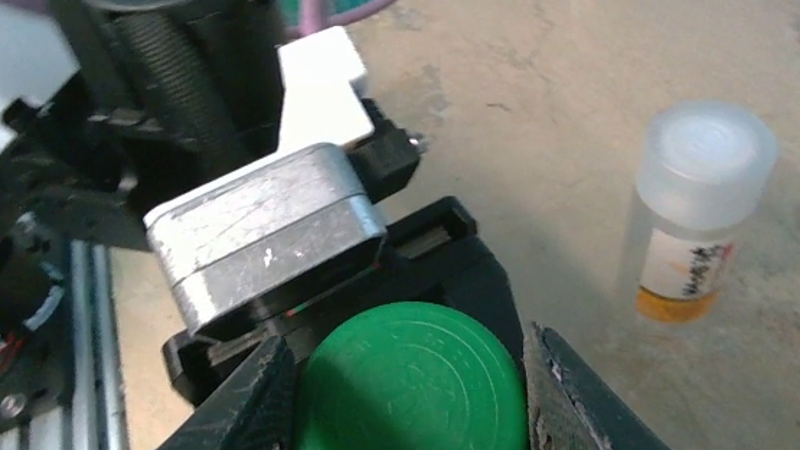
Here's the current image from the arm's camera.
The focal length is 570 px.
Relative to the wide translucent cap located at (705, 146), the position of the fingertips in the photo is lower.
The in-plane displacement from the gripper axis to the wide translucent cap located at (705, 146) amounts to 139 mm right and 40 mm down.
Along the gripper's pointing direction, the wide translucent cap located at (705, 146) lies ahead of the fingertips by 171 mm.
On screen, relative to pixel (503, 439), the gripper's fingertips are higher.
